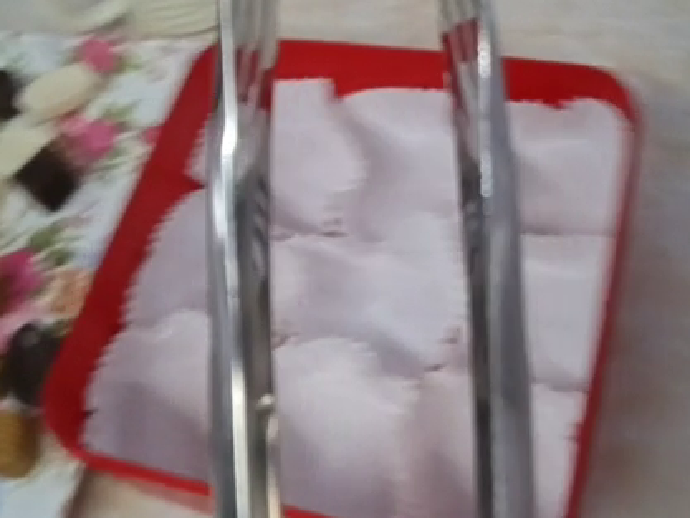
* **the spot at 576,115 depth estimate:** 12.5 in
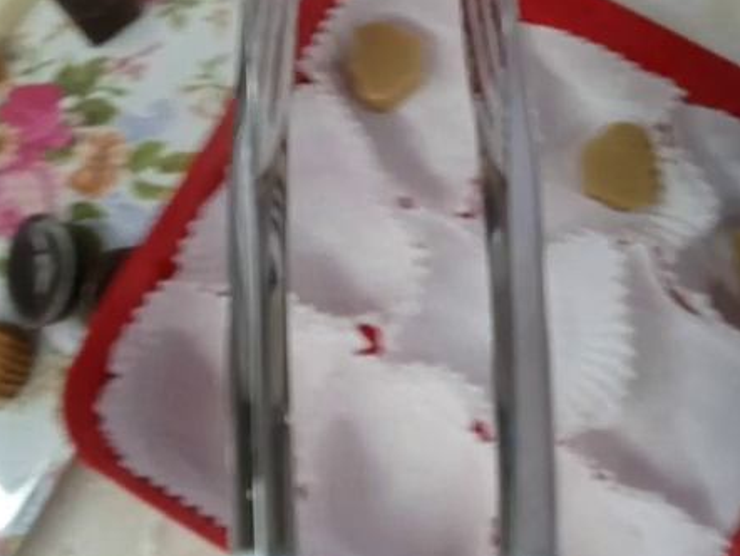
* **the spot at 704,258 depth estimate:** 10.4 in
